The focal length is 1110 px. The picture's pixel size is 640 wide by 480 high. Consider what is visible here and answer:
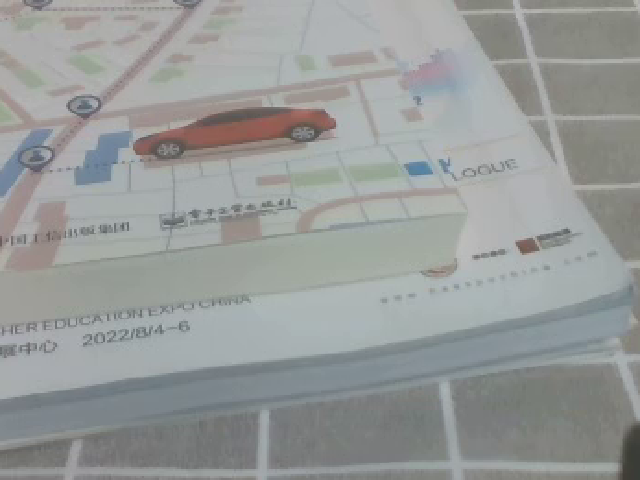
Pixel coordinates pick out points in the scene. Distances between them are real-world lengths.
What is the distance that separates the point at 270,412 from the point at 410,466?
0.04m

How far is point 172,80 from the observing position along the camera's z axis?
0.35 m

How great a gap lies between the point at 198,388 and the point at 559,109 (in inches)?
7.33

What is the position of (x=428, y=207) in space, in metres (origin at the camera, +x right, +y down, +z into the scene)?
(0.029, -0.009, 0.299)

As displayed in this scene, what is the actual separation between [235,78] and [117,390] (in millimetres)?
118

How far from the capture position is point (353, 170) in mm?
313

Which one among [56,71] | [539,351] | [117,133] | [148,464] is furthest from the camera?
[56,71]

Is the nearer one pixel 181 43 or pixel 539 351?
pixel 539 351

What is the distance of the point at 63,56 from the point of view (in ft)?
1.19

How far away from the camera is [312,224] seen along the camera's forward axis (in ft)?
0.97

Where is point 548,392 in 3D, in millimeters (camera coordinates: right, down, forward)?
(60, 40, 296)

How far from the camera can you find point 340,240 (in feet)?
0.97

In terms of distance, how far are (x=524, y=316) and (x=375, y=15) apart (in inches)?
5.27

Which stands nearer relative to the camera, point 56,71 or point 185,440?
point 185,440

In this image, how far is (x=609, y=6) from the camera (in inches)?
18.11

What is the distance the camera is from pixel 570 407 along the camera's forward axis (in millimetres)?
293

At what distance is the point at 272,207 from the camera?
0.987ft

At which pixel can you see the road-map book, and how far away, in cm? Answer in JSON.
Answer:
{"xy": [146, 126], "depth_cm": 33.1}
